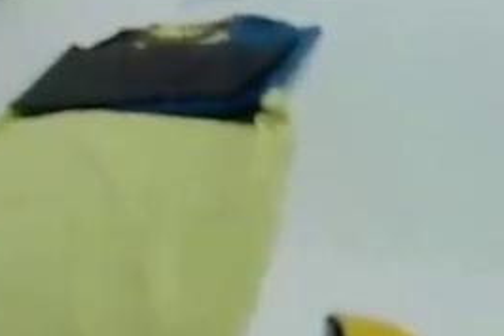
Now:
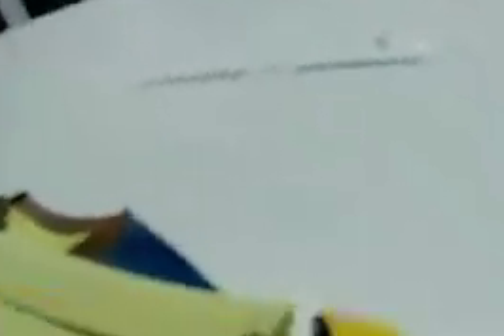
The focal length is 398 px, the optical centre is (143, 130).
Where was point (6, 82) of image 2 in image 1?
[48, 16]
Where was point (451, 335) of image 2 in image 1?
[399, 82]
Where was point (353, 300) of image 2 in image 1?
[345, 73]
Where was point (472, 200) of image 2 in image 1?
[405, 39]
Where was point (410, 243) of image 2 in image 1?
[371, 54]
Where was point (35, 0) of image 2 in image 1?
out of view
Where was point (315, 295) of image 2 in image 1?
[325, 73]
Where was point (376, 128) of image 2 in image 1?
[349, 14]
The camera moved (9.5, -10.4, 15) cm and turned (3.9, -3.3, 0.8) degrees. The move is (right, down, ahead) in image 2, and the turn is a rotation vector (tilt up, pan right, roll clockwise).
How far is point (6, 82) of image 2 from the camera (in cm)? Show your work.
Match in image 1: (48, 16)
Lens distortion: too large to triangulate
Depth by eye ≈ 72.9 cm
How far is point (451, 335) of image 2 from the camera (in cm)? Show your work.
Match in image 1: (399, 82)
Lens distortion: too large to triangulate
Depth by eye ≈ 10.7 cm
